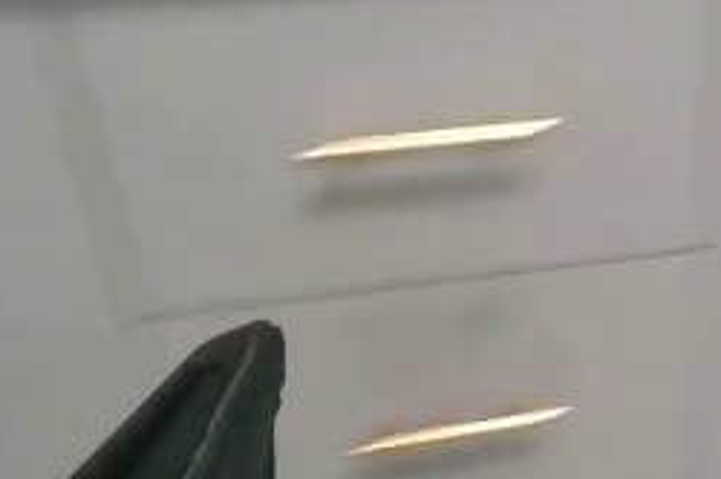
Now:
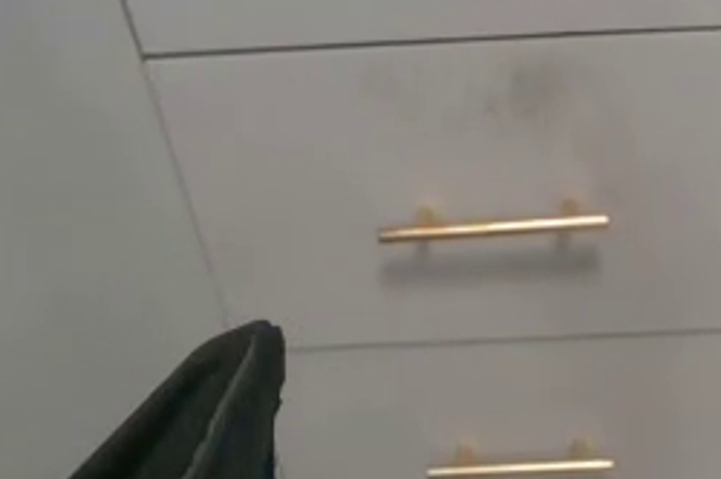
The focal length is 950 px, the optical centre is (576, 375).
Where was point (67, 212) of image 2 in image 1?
[50, 460]
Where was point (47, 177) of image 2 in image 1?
[33, 432]
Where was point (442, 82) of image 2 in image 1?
[406, 319]
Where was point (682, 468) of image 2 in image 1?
out of view
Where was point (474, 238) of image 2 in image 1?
[433, 442]
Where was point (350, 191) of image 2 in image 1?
[322, 415]
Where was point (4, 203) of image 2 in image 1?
out of view
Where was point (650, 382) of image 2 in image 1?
out of view
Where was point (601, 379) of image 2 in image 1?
out of view
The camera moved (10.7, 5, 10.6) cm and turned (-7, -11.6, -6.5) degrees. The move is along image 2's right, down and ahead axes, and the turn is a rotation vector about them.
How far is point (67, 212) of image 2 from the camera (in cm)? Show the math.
Same point in image 1: (50, 460)
Lens distortion: small
Without the rotation = (50, 460) rotated by (7, 11.6, 6.5) degrees = (279, 297)
Shift in x = 279 - 67 = 212 px
Pixels from centre = 279 - 576 = -297 px
Depth = (focal length · move right - pixels from centre · move ahead) / shift = (950 · 10.7 - (-297) · 10.6) / 212 = (10165 - (-3148.2)) / 212 = 13313.2 / 212 = 62.8 cm
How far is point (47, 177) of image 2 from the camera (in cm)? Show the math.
Same point in image 1: (33, 432)
Lens distortion: small
Without the rotation = (33, 432) rotated by (7, 11.6, 6.5) degrees = (267, 269)
Shift in x = 267 - 47 = 220 px
Pixels from centre = 267 - 576 = -309 px
Depth = (focal length · move right - pixels from centre · move ahead) / shift = (950 · 10.7 - (-309) · 10.6) / 220 = (10165 - (-3275.4)) / 220 = 13440.4 / 220 = 61.1 cm
